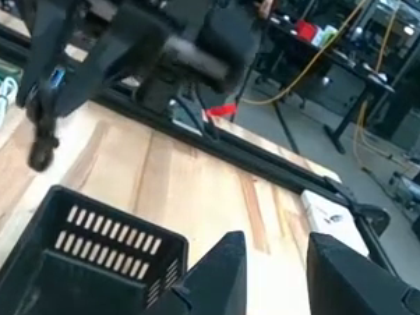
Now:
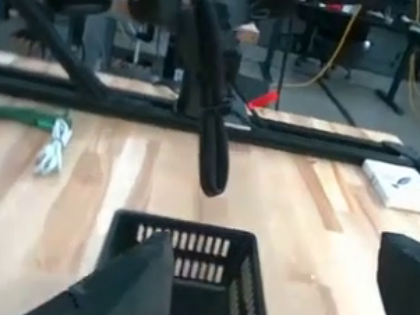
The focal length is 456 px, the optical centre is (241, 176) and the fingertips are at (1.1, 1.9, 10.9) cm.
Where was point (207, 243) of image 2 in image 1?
[138, 237]
